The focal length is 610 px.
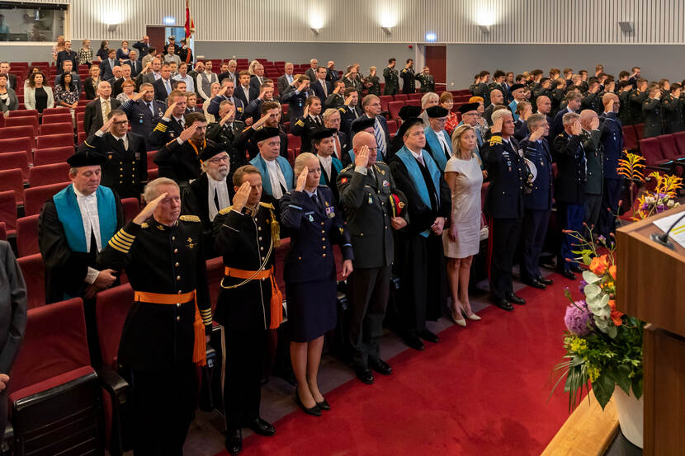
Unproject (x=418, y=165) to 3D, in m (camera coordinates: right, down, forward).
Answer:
(0.53, -0.44, 4.28)

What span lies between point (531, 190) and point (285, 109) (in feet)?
19.9

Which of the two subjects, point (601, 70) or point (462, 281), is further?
point (601, 70)

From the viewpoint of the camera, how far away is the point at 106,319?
3.12 m

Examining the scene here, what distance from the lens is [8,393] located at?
2.74 metres

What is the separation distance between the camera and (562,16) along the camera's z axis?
15.7 m

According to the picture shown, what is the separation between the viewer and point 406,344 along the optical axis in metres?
4.37

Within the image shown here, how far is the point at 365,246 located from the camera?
3725 mm

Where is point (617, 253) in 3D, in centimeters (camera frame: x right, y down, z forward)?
(58, 5, 129)

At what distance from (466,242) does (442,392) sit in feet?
4.33

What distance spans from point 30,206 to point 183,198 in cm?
183

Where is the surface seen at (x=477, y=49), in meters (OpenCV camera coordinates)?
(3.98, -5.29, 17.94)

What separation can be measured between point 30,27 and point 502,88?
12.8 metres

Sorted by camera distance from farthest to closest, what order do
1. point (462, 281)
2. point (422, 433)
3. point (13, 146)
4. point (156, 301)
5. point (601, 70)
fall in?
point (601, 70) > point (13, 146) > point (462, 281) > point (422, 433) > point (156, 301)

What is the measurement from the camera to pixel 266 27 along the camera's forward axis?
1970cm

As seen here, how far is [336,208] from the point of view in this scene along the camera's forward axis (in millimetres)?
3768

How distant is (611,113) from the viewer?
6691 millimetres

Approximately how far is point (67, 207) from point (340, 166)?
2.21 meters

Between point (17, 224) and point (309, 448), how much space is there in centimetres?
258

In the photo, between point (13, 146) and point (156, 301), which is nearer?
point (156, 301)

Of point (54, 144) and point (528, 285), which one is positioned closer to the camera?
point (528, 285)

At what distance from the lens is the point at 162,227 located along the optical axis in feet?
9.05

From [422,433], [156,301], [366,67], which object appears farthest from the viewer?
[366,67]
